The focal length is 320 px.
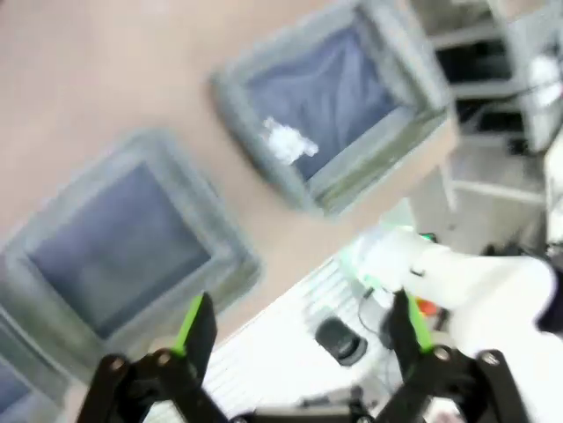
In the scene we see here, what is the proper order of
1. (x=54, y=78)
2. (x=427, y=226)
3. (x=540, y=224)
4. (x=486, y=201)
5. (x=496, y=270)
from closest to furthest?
1. (x=54, y=78)
2. (x=496, y=270)
3. (x=427, y=226)
4. (x=486, y=201)
5. (x=540, y=224)

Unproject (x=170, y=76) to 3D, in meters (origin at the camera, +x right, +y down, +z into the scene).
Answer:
(-0.137, -0.170, 0.344)

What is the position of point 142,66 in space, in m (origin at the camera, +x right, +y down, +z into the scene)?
(-0.168, -0.179, 0.327)

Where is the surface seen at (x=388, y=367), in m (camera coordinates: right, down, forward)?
(0.322, 0.462, 0.873)

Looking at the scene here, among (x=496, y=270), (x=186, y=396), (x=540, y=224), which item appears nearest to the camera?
(x=186, y=396)

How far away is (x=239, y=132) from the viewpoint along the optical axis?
1.230 feet

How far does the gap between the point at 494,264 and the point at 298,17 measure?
51.0 centimetres

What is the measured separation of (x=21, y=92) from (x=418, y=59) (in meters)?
0.531

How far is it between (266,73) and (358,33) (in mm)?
172

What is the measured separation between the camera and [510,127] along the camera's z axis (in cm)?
134.9

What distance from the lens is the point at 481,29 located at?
102.4 cm

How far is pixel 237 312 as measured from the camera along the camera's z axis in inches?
17.79

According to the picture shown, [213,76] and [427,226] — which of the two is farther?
[427,226]

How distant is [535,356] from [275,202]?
453mm

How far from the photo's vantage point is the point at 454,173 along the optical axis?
6.283 ft

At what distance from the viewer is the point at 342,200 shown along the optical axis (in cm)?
40.5

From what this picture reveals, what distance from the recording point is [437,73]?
403 mm

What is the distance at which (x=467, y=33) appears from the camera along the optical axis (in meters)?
1.095

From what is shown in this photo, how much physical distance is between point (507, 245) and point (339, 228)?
2.885 metres

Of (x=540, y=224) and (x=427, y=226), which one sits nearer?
(x=427, y=226)

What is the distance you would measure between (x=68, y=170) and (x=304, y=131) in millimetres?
311

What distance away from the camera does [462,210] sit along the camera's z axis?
80.20 inches

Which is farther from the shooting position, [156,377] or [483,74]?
[483,74]
